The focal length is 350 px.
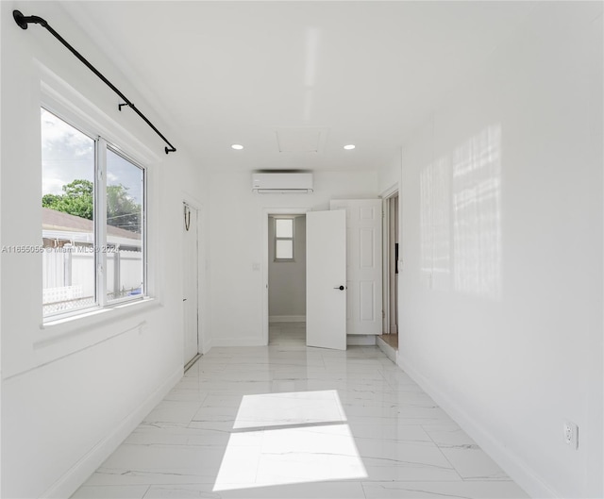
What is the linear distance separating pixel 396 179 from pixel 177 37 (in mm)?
2893

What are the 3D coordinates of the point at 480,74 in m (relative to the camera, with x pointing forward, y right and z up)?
(2.32, 1.19, 1.16)

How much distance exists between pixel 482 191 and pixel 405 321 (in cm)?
204

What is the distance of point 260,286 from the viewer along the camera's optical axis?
5141 mm

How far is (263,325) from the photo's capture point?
203 inches

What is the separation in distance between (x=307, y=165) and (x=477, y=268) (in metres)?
2.98

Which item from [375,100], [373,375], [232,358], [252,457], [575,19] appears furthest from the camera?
[232,358]

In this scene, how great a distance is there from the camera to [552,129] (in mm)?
1677

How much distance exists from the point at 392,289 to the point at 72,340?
4.11 metres

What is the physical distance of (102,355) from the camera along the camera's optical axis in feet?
7.07

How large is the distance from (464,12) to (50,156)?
2327 millimetres

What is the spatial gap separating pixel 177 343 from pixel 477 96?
3445mm

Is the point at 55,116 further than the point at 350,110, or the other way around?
the point at 350,110

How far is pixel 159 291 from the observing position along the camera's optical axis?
3.18 meters

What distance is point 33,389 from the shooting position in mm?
1564

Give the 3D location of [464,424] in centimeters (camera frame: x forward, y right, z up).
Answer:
(251, 117, -126)

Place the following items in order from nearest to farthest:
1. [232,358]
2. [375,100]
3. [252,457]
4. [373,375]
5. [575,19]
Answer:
[575,19] < [252,457] < [375,100] < [373,375] < [232,358]

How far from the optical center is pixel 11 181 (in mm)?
1451

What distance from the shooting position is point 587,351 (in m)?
1.48

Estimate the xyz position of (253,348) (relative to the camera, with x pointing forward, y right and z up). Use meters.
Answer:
(4.98, -0.70, -1.42)

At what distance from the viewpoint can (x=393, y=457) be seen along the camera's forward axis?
7.20ft

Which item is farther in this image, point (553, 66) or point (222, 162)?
point (222, 162)

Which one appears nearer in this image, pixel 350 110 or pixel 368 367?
pixel 350 110
